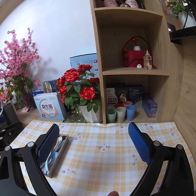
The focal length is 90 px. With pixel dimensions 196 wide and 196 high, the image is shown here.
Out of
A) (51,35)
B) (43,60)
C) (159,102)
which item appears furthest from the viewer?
(43,60)

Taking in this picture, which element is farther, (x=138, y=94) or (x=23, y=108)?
(x=23, y=108)

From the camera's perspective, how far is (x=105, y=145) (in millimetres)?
458

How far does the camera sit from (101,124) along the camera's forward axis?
611mm

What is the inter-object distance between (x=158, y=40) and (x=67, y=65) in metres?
0.840

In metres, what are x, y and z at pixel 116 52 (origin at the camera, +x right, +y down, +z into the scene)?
(0.162, -0.391, 0.729)

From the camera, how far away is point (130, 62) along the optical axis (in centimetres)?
63.0

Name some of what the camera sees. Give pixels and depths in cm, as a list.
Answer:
- tray (63,148): 42.0 cm

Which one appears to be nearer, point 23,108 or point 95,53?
point 95,53

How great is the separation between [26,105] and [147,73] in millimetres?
1404

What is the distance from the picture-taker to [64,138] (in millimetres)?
511

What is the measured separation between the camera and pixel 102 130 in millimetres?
568

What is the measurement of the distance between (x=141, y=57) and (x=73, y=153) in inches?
29.52

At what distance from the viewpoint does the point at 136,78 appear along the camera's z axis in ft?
2.613

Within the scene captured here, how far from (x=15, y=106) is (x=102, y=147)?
4.655ft

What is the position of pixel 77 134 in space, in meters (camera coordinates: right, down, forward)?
(-0.128, 0.233, 0.558)

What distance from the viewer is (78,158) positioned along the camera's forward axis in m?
0.388

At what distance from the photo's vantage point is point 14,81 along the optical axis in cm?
73.1
